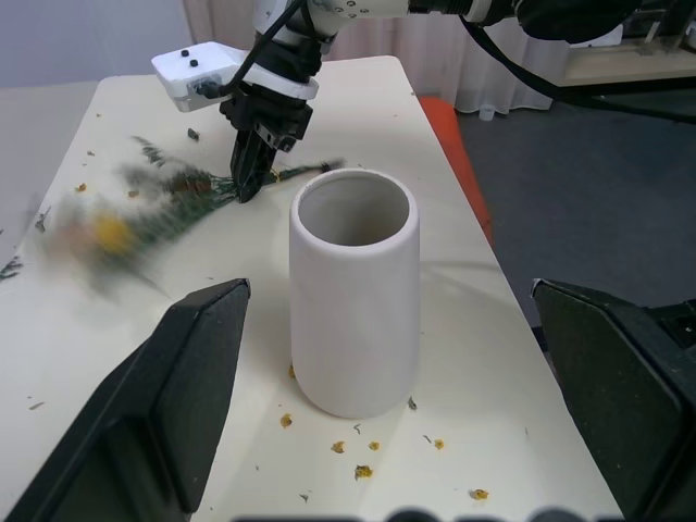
Query: Check whether the width of the wide-mouthed cylinder vase @ (353, 295) is under 10cm.
Options: Yes | No
Result: Yes
Query: If I'm looking through this camera, how far away is the wide-mouthed cylinder vase @ (353, 295)?
Options: 9.0cm | 39.0cm | 18.7cm
Result: 18.7cm
